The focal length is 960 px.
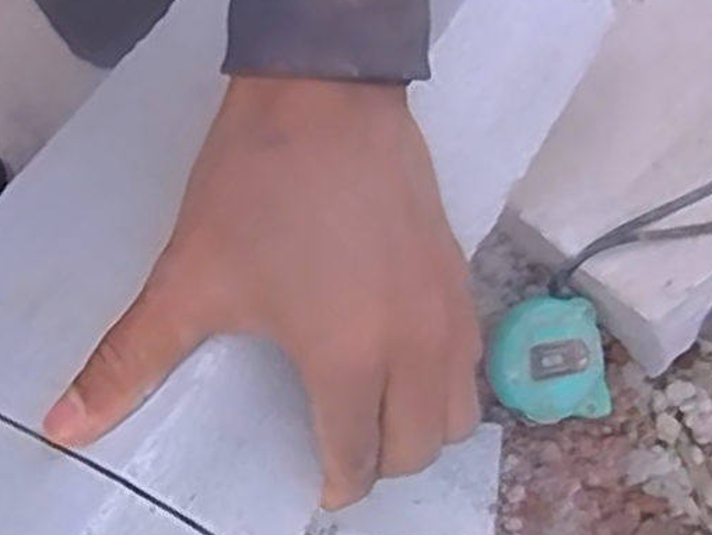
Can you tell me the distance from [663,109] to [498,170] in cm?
21.9

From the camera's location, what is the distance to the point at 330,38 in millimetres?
259

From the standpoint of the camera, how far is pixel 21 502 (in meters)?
0.277

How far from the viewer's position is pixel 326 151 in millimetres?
266

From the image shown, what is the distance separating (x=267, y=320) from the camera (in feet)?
0.875

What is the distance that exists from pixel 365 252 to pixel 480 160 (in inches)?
4.39

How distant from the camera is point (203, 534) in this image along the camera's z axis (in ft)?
0.926

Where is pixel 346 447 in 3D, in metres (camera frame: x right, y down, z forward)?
(-0.003, 0.055, 0.289)

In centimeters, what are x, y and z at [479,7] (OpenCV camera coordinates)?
(4.5, -9.5, 35.2)

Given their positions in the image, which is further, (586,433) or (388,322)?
(586,433)

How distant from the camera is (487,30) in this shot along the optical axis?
356mm

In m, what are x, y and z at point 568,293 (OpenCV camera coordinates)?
(0.119, 0.015, 0.531)

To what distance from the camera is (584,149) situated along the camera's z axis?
538mm

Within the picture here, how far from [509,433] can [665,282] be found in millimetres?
118

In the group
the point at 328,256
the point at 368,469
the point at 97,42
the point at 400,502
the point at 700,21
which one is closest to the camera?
the point at 328,256

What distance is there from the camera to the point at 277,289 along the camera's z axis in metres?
0.261

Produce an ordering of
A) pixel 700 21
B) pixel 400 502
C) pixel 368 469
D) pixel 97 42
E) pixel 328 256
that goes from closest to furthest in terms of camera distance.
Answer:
pixel 328 256 < pixel 368 469 < pixel 400 502 < pixel 700 21 < pixel 97 42

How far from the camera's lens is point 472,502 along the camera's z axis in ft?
1.669

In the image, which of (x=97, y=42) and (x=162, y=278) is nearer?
(x=162, y=278)

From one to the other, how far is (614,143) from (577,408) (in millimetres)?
151

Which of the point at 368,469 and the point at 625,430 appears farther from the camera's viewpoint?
the point at 625,430

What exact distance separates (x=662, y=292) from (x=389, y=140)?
0.284 meters

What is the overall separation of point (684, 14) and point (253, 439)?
1.334 ft
